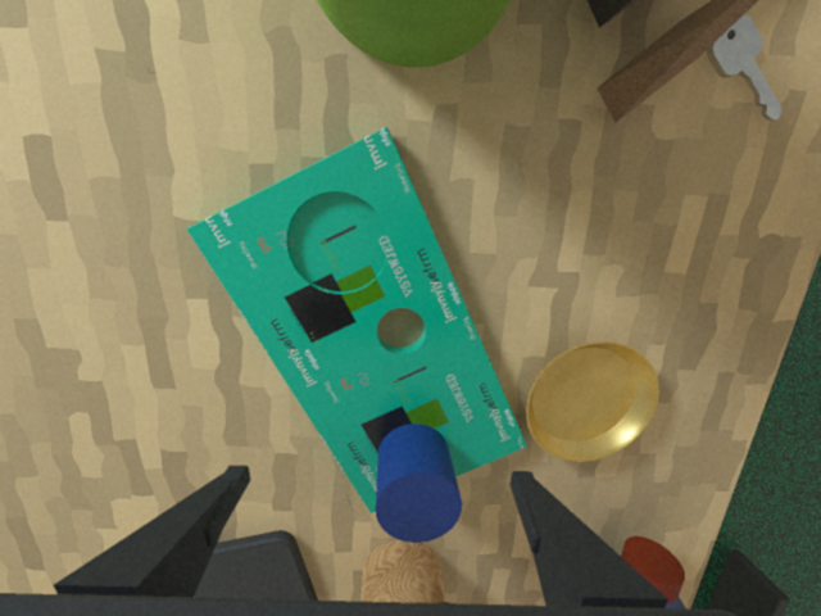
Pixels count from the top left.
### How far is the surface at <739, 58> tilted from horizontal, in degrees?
0 deg

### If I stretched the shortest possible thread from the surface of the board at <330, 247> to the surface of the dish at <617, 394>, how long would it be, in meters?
0.005 m

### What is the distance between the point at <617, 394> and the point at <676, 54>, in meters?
0.168 m

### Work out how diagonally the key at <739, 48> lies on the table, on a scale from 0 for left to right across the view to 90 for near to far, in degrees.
45 deg

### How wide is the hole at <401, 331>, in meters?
0.026 m

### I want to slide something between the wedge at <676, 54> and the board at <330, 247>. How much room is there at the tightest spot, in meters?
0.098 m

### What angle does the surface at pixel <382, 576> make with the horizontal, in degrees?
90 deg

